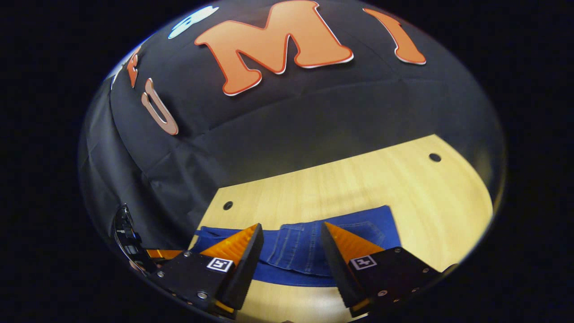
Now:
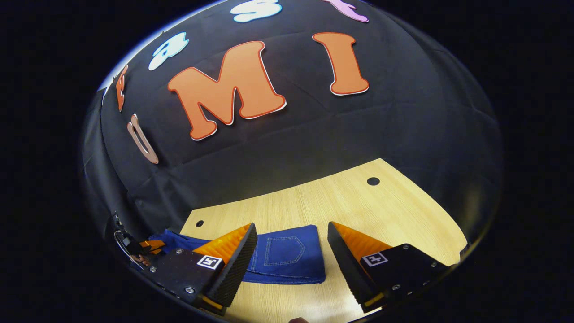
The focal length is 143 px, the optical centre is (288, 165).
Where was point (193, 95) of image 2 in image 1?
[231, 43]
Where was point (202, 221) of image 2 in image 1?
[230, 203]
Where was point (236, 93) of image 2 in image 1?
[290, 40]
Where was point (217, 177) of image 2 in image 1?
[255, 146]
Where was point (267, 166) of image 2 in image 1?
[323, 131]
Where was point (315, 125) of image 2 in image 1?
[381, 86]
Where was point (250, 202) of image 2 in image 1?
[294, 177]
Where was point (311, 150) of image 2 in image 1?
[374, 116]
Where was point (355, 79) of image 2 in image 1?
[412, 49]
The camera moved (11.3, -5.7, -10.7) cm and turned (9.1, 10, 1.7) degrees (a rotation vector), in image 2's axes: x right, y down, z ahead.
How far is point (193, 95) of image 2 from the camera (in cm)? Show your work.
Match in image 1: (231, 43)
Lens distortion: too large to triangulate
Estimated depth ≈ 34.0 cm
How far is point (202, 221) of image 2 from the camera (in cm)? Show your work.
Match in image 1: (230, 203)
Lens distortion: too large to triangulate
Estimated depth ≈ 59.8 cm
